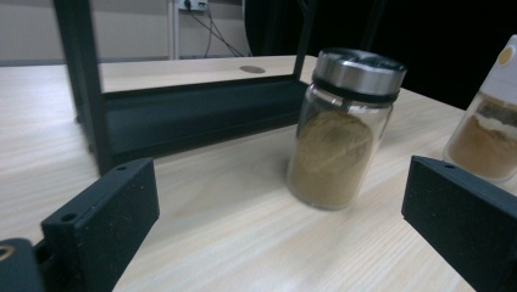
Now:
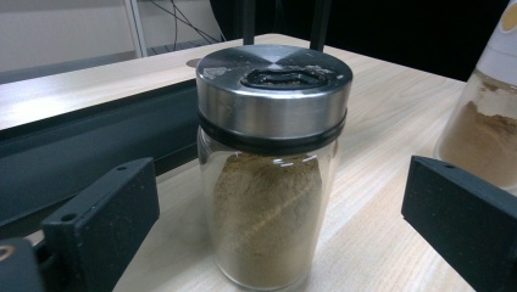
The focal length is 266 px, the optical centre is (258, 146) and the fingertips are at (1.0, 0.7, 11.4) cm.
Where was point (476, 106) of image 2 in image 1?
[478, 119]
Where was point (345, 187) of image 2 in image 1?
[376, 165]
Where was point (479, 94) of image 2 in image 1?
[481, 109]
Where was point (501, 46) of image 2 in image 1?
[498, 75]
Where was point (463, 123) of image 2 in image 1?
[467, 131]
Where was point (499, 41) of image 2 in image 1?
[496, 72]
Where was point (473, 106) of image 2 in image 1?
[476, 119]
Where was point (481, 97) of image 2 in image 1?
[482, 112]
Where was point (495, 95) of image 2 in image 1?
[493, 110]
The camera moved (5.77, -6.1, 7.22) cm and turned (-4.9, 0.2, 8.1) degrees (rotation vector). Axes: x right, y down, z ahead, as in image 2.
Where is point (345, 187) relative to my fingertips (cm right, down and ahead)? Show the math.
Same point in image 1: (376, 165)
Lens distortion: small
Without the rotation = (376, 165) rotated by (4.9, -0.2, -8.1) degrees = (375, 126)
Shift in y = 126 - 187 = -61 px
Pixels from centre = 126 - 146 = -20 px
Depth = (focal length * move down - pixels from centre * move ahead) / shift = (266 * (-6.1) - (-20) * 7.22) / (-61) = (-1622.6 - (-144.4)) / (-61) = -1478.2 / (-61) = 24.2 cm
Right of the camera = (x - centre x) * depth / focal length = (345 - 258) * 24.2 / 266 = 7.9 cm
Down from the camera = (y - centre y) * depth / focal length = (187 - 146) * 24.2 / 266 = 3.7 cm
From the fingertips = (right, down, depth) - fingertips = (7.9, 3.7, 24.2) - (1.0, 0.7, 11.4) = (6.9, 3.0, 12.8) cm
Is that point where the fingertips would close? no
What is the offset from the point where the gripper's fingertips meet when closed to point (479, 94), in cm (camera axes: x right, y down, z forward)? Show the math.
Same point in image 1: (481, 109)
Lens distortion: small
Without the rotation = (481, 109) rotated by (4.9, -0.2, -8.1) degrees = (475, 54)
Shift in y = 54 - 94 = -40 px
Pixels from centre = 54 - 146 = -92 px
Depth = (focal length * move down - pixels from centre * move ahead) / shift = (266 * (-6.1) - (-92) * 7.22) / (-40) = (-1622.6 - (-664.24)) / (-40) = -958.36 / (-40) = 24.0 cm
Right of the camera ≈ 20.2 cm
Down from the camera ≈ -4.8 cm
From the fingertips = (right, down, depth) - fingertips = (20.2, -4.8, 24.0) - (1.0, 0.7, 11.4) = (19.2, -5.5, 12.6) cm
Is that point where the fingertips would close? no
